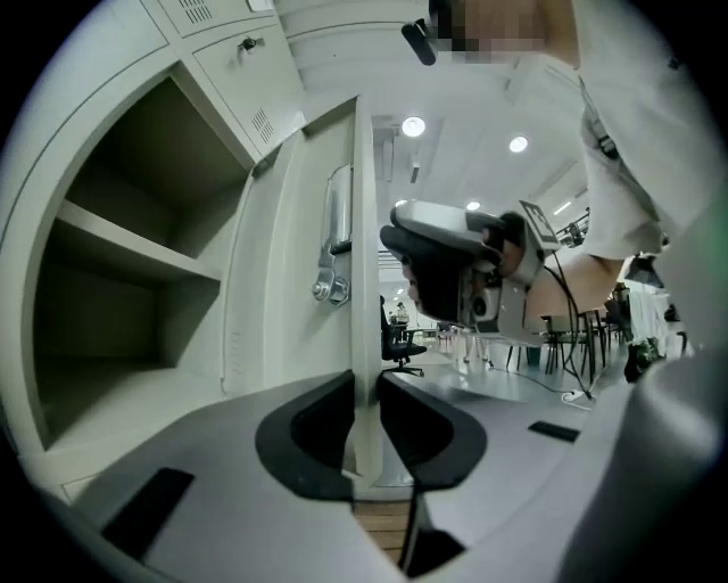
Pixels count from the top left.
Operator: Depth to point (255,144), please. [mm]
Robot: 239
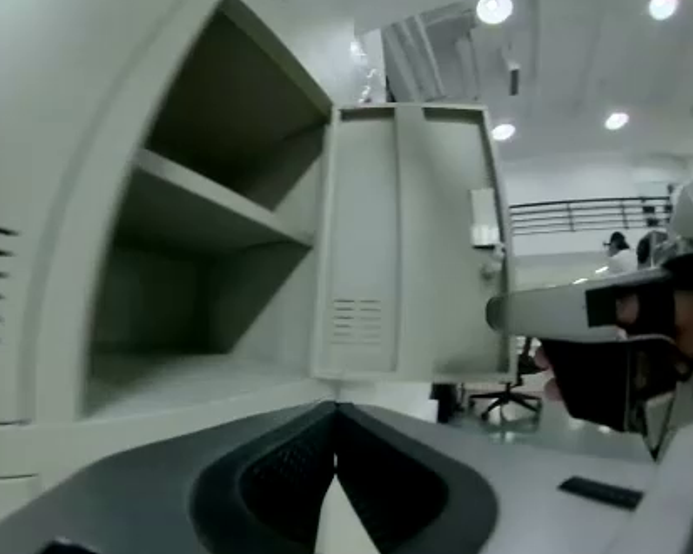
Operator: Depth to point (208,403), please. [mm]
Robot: 174
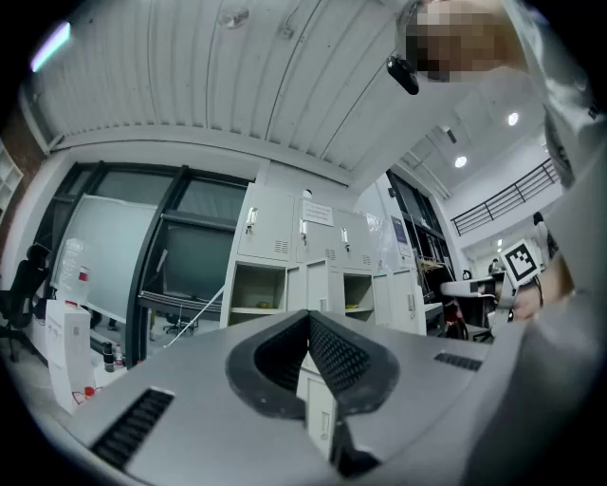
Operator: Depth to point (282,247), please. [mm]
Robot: 719
